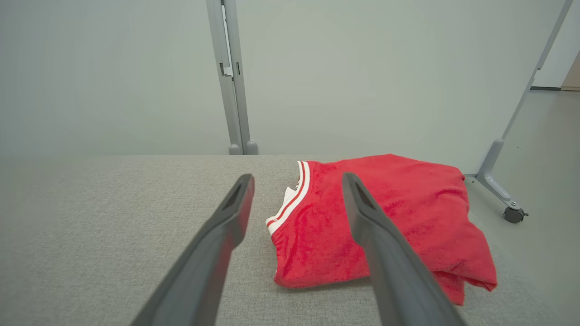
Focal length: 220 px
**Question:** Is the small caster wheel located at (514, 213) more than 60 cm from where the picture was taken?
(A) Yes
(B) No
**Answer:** A

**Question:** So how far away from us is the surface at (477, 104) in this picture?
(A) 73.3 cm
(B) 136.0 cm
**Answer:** A

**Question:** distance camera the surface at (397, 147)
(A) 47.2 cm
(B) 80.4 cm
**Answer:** B

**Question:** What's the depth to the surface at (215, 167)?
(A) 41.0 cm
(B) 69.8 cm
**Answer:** A

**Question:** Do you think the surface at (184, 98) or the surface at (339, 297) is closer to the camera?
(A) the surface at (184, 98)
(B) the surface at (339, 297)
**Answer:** B

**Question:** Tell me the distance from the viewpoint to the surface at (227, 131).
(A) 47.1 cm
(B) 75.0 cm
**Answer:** B

